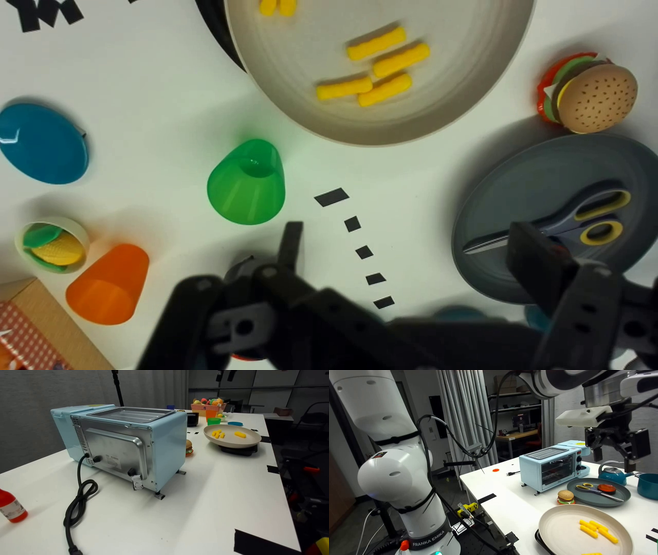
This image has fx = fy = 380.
<question>Depth estimate for the surface at (x=440, y=258), please. (in inches)</question>
<answer>It's about 20.6 inches away.</answer>
<question>Not the pixel distance, the real one: how far is the beige plate at (x=308, y=62) from the surface at (x=177, y=153) (inches)?</question>
<answer>They're about 7.5 inches apart.</answer>
<question>Is the beige plate at (x=308, y=62) in front of the surface at (x=177, y=153), as seen from the camera? (Y/N)</question>
<answer>Y</answer>
<question>distance from camera to the orange cup at (x=108, y=285) (inches)?</question>
<answer>Roughly 17.1 inches from the viewpoint.</answer>
<question>How much distance separates the camera from the green cup at (x=247, y=190) (inches)?</question>
<answer>The camera is 15.1 inches from the green cup at (x=247, y=190).</answer>
